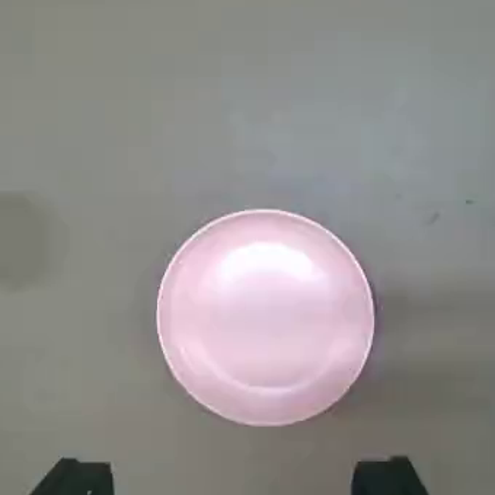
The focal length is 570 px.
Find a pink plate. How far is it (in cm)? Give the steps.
Position in the image: (265, 309)
Opposite edges: (157, 317), (373, 317)
Span in pixels = 373 − 157 = 216 px
Actual span ≈ 19.9 cm
Distance = focal length × actual span ÷ span in pixels = 570 × 19.9 ÷ 216 = 52.5 cm
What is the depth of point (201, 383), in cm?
53.8
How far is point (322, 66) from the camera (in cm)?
49.8
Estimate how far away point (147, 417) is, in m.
0.56
